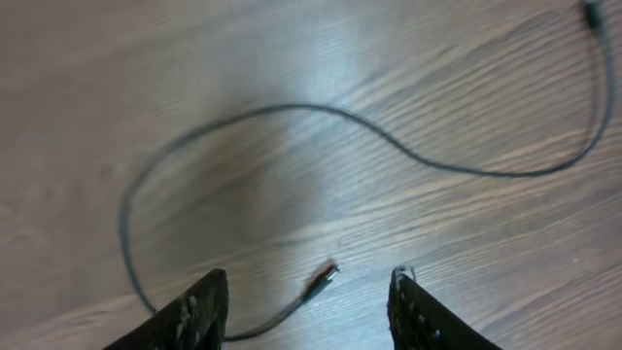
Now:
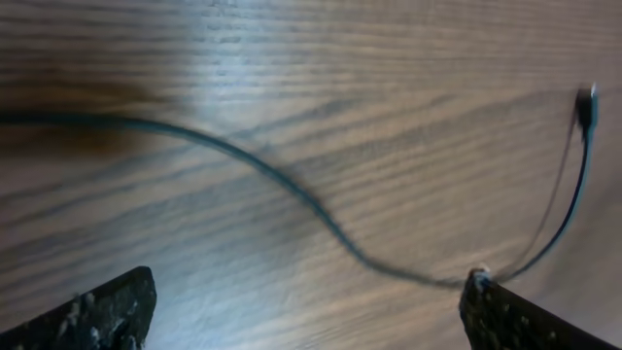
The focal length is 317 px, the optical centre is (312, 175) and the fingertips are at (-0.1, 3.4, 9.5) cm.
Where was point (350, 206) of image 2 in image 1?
[401, 128]
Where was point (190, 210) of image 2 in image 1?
[316, 143]
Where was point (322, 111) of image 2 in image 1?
[367, 81]
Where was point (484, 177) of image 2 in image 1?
[503, 91]
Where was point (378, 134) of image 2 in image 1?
[405, 84]
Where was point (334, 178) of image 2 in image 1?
[386, 113]
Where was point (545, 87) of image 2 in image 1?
[538, 11]
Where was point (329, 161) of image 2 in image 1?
[380, 105]
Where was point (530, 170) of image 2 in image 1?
[552, 76]
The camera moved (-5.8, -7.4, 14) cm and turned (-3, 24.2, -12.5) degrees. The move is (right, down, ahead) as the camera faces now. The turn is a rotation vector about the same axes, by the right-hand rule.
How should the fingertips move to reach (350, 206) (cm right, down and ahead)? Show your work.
Same point in image 1: (401, 128)
Lens distortion: small
Without the rotation = (401, 128) rotated by (3, -24.2, 12.5) degrees = (275, 118)
Disparity in y = 118 - 206 = -88 px
Pixels from centre = 118 - 175 = -57 px
Depth = (focal length * move down - pixels from centre * move ahead) / disparity = (317 * (-7.4) - (-57) * 14) / (-88) = (-2345.8 - (-798)) / (-88) = -1547.8 / (-88) = 17.6 cm
Right of the camera = (x - centre x) * depth / focal length = (350 - 312) * 17.6 / 317 = 2.1 cm
Down from the camera = (y - centre y) * depth / focal length = (206 - 175) * 17.6 / 317 = 1.7 cm
From the fingertips = (right, down, depth) - fingertips = (2.1, 1.7, 17.6) - (-0.1, 3.4, 9.5) = (2.2, -1.7, 8.1) cm
Between the fingers? no
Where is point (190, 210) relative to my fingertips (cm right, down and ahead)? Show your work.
Same point in image 1: (316, 143)
Lens distortion: small
Without the rotation = (316, 143) rotated by (3, -24.2, 12.5) degrees = (185, 109)
Disparity in y = 109 - 210 = -101 px
Pixels from centre = 109 - 175 = -66 px
Depth = (focal length * move down - pixels from centre * move ahead) / disparity = (317 * (-7.4) - (-66) * 14) / (-101) = (-2345.8 - (-924)) / (-101) = -1421.8 / (-101) = 14.1 cm
Right of the camera = (x - centre x) * depth / focal length = (190 - 312) * 14.1 / 317 = -5.4 cm
Down from the camera = (y - centre y) * depth / focal length = (210 - 175) * 14.1 / 317 = 1.6 cm
From the fingertips = (right, down, depth) - fingertips = (-5.4, 1.6, 14.1) - (-0.1, 3.4, 9.5) = (-5.3, -1.8, 4.6) cm
Between the fingers? no
